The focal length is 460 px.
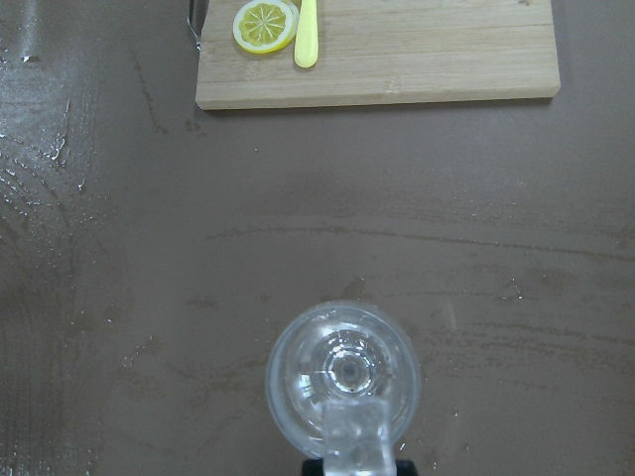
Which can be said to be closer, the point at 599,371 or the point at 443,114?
the point at 599,371

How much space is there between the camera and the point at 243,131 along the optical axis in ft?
1.438

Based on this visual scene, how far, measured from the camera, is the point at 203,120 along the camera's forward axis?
44.6 centimetres

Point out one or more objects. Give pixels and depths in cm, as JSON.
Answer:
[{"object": "cube", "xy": [355, 436], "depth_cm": 17.3}]

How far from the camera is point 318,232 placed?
40.7cm

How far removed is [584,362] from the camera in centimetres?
35.8

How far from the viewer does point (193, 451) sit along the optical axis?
0.376 metres

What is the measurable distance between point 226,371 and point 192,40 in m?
0.329

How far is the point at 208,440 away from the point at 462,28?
0.423 m

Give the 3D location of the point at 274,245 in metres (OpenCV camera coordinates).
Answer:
(-0.040, 0.008, 0.409)

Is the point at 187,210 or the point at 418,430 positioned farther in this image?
the point at 187,210

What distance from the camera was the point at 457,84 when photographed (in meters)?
0.407

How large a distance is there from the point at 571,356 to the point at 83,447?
1.335 ft

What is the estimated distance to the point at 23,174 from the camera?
455 mm

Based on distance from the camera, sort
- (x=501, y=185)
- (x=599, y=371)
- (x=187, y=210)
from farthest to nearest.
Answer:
(x=187, y=210) > (x=501, y=185) > (x=599, y=371)

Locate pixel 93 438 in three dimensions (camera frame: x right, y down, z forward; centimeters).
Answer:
(-19.0, 17.1, 38.7)

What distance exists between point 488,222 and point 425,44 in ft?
0.568

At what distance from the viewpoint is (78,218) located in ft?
1.434
